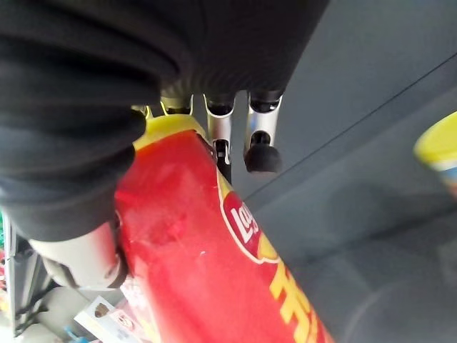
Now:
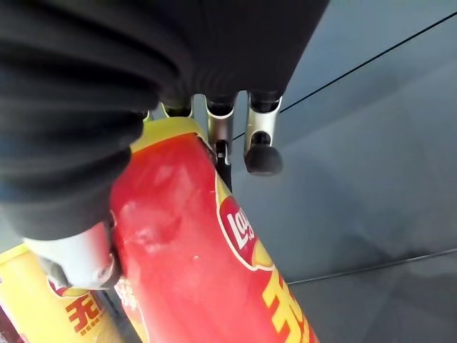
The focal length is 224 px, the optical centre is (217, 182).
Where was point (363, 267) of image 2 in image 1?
[394, 235]
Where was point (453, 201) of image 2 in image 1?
[444, 189]
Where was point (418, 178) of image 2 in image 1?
[417, 179]
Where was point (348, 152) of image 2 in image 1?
[367, 170]
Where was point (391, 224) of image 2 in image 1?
[406, 207]
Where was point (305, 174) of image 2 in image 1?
[341, 186]
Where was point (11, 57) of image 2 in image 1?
on the gripper
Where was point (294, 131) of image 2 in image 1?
[326, 162]
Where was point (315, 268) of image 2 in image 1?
[362, 240]
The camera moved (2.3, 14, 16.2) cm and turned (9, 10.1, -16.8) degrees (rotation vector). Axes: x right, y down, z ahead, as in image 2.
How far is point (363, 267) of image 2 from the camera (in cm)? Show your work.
Same point in image 1: (394, 235)
Lens distortion: small
Corrected for the turn = (394, 235) rotated by (-9, -10.1, 16.8) degrees = (321, 308)
Shift in x = 321 - 363 = -42 px
Pixels from centre = 321 - 217 = 104 px
Depth = (focal length * move right - pixels from centre * move ahead) / shift = (224 * 2.3 - 104 * 16.2) / (-42) = (515.2 - 1684.8) / (-42) = -1169.6 / (-42) = 27.8 cm
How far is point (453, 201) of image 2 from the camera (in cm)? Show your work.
Same point in image 1: (444, 189)
Lens distortion: small
Corrected for the turn = (444, 189) rotated by (-9, -10.1, 16.8) degrees = (368, 274)
Shift in x = 368 - 453 = -85 px
Pixels from centre = 368 - 217 = 151 px
Depth = (focal length * move right - pixels from centre * move ahead) / shift = (224 * 2.3 - 151 * 16.2) / (-85) = (515.2 - 2446.2) / (-85) = -1931 / (-85) = 22.7 cm
